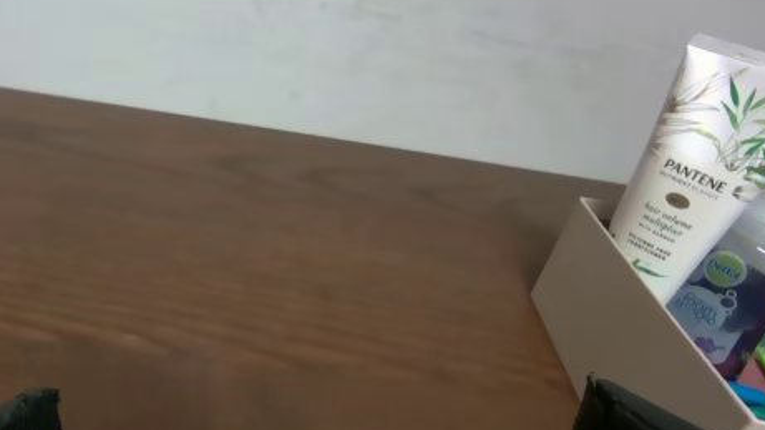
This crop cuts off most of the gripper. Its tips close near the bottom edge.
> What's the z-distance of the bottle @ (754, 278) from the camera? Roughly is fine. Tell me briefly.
333 mm, roughly.
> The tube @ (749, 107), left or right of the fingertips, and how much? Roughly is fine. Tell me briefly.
Probably 234 mm to the right.
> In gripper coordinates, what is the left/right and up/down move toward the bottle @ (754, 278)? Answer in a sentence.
Move 278 mm to the right and 106 mm down.
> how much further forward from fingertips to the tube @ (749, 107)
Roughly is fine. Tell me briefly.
Close to 211 mm.
